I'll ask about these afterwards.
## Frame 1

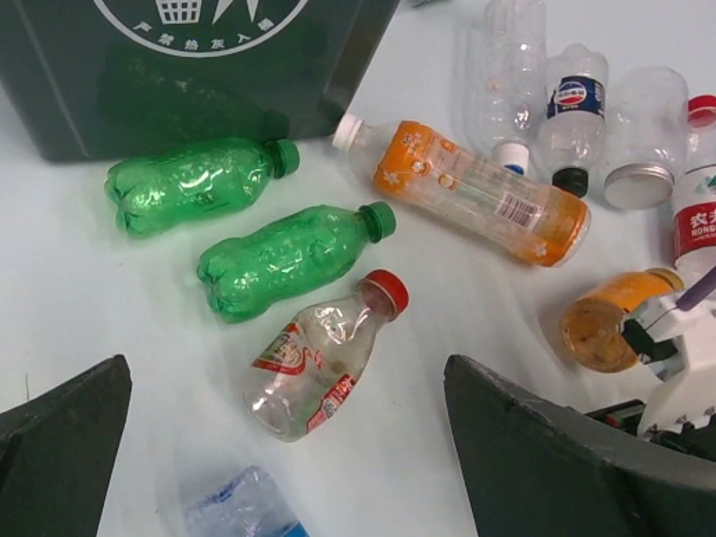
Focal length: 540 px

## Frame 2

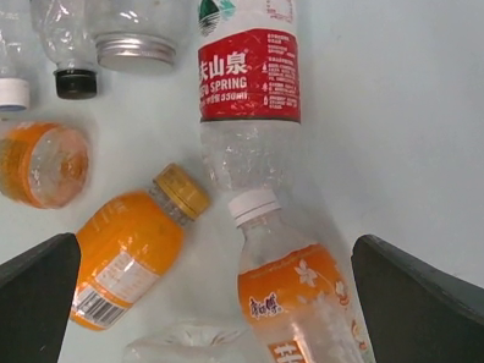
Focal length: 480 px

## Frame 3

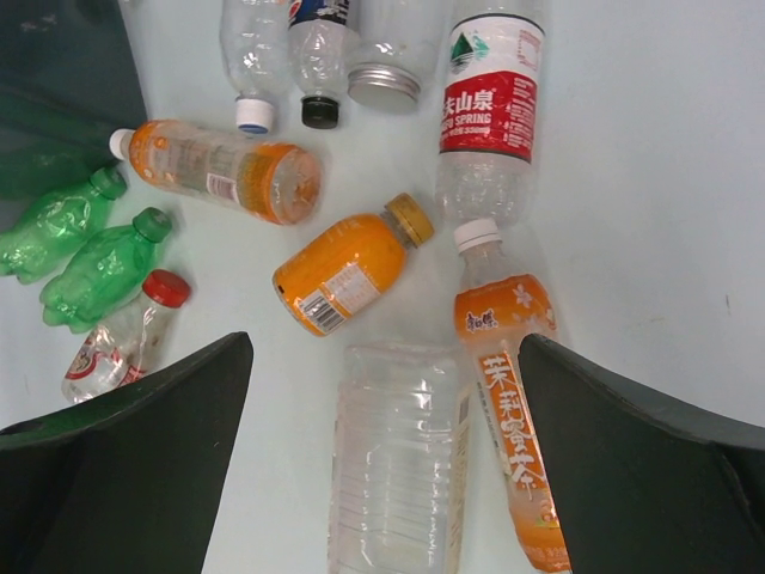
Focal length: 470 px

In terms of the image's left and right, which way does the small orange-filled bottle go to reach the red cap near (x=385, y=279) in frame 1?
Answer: left
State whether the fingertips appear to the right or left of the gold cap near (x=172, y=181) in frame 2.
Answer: right
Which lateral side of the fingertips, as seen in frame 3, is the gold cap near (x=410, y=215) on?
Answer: right
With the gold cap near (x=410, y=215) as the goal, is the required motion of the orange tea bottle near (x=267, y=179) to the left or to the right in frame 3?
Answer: right
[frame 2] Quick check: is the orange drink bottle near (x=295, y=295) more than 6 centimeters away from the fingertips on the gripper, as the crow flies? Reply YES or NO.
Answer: YES
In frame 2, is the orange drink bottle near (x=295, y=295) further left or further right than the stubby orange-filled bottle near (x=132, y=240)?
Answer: right
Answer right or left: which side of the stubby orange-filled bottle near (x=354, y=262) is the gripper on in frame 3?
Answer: right
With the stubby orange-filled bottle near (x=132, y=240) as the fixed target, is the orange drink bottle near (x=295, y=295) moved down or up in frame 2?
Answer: up
